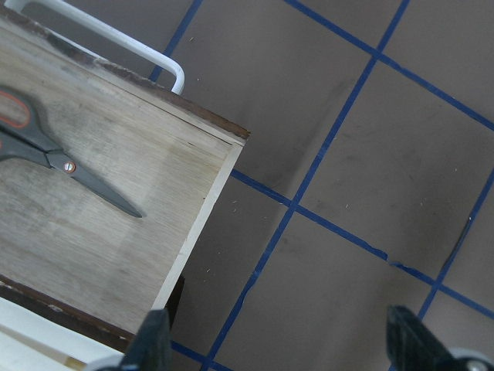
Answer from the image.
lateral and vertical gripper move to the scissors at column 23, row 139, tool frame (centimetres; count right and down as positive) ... (-22.1, -8.3)
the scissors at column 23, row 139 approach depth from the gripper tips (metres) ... 0.177
